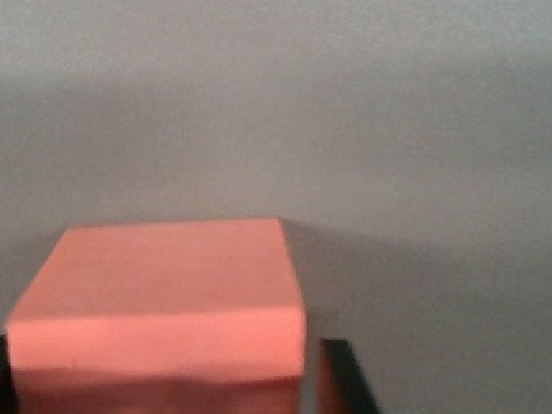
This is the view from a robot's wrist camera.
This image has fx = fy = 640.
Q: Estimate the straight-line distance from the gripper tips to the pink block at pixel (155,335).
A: 4.7 cm
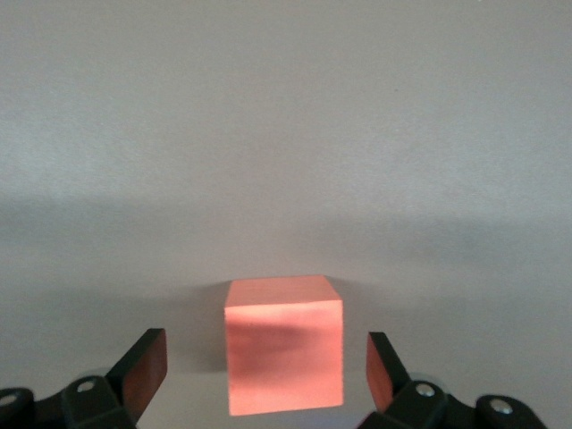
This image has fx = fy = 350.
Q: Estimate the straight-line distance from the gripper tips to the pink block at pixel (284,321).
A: 1.8 cm
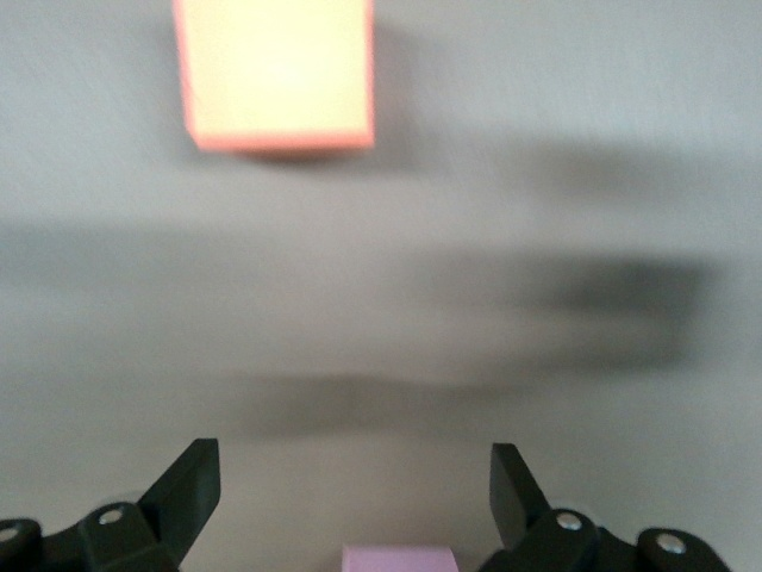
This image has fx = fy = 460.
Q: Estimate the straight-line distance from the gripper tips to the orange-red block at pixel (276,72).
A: 13.7 cm
